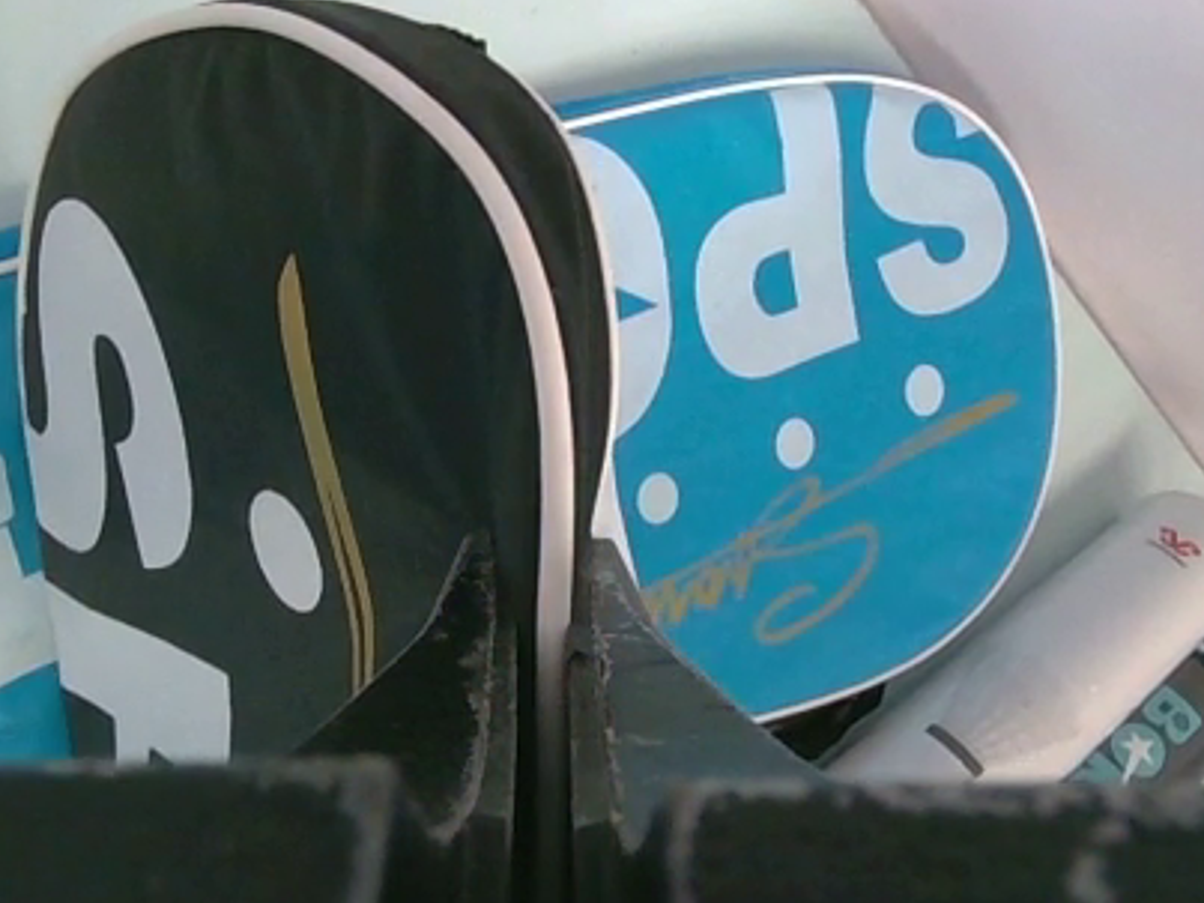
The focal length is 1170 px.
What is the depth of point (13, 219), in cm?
29.4
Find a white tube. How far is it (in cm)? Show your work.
Location: (1056, 671)
Opposite edges: (1006, 613), (1103, 734)
Span in pixels = sqrt((1103 - 1006)^2 + (734 - 613)^2) = 155 px
Real span: about 6.2 cm
Distance = focal length * real span / span in pixels = 1170 * 6.2 / 155 = 46.8 cm
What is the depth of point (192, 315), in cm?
20.0
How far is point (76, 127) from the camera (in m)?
0.213
